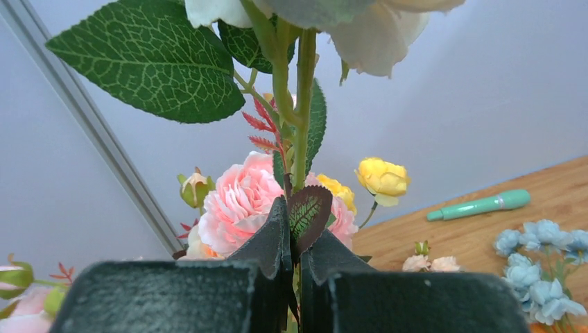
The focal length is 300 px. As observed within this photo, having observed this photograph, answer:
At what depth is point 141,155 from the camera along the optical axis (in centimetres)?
62.1

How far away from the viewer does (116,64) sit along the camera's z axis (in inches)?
3.50

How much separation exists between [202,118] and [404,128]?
64.7 cm

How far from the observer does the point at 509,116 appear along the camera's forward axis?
0.713m

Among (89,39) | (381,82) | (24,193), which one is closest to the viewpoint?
(89,39)

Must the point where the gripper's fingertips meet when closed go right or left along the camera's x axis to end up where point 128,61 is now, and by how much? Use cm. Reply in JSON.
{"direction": "left", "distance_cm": 5.1}

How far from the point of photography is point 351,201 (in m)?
0.294

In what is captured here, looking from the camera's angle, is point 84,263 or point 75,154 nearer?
point 84,263

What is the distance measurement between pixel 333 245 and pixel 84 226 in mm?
517

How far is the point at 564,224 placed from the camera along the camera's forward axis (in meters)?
0.657

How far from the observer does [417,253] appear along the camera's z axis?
0.660 metres

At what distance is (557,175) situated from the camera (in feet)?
2.559

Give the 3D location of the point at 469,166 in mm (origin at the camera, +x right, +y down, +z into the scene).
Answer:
(439, -7, 767)

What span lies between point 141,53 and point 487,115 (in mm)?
789

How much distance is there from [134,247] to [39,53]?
0.370 metres

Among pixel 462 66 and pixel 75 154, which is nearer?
pixel 75 154

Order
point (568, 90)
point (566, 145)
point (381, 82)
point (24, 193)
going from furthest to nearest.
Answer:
point (566, 145) → point (568, 90) → point (381, 82) → point (24, 193)

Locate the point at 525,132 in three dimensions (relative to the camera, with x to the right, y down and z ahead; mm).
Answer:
(567, -92, 744)

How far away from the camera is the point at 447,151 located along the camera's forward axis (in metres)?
0.733

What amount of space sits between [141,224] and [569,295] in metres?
0.823

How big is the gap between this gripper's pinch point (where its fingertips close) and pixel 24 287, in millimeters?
275

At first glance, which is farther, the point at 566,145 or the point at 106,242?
the point at 566,145

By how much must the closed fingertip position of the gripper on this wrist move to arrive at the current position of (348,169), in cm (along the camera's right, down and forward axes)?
(11.8, -1.7, 56.5)

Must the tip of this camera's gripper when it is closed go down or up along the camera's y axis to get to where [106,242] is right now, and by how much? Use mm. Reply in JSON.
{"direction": "down", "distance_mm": 107}

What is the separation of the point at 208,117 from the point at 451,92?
0.684 metres

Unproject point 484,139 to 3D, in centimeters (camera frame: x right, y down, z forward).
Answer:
(45.7, -7.3, 73.5)

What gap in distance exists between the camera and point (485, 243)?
0.667 m
